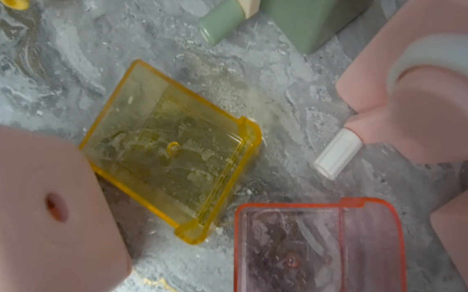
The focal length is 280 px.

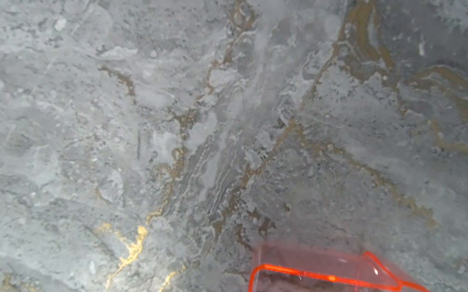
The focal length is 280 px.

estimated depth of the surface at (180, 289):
0.119 metres
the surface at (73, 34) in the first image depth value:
0.145 metres
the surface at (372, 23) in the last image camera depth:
0.115 metres
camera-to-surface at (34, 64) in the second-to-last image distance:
0.143 metres
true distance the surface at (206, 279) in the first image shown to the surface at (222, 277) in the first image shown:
0.007 metres
